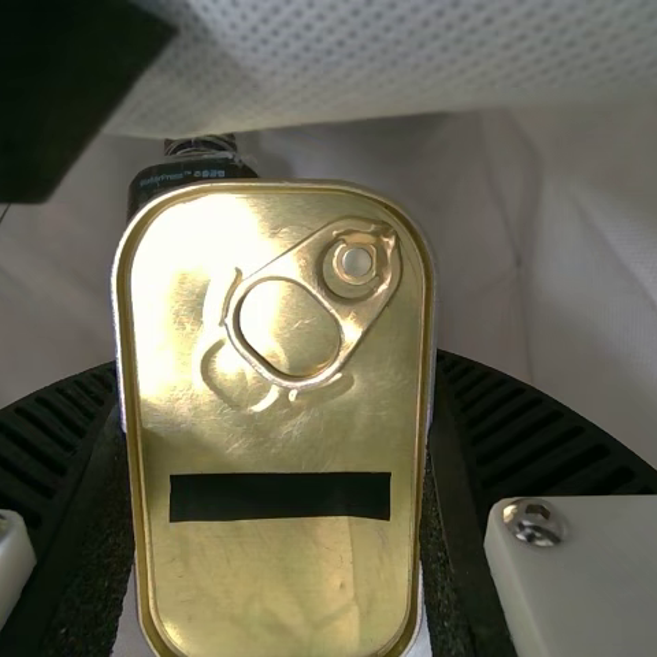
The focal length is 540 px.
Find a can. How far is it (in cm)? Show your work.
Pixel: (273, 301)
Endpoints: (123, 418), (427, 418)
Size in pixels = 427 − 123 = 304 px
True size ≈ 5.2 cm
Distance from the camera = focal length × true size / size in pixels = 540 × 5.2 / 304 = 9.2 cm
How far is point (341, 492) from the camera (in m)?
0.095
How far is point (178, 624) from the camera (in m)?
0.098
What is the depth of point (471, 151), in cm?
33.0
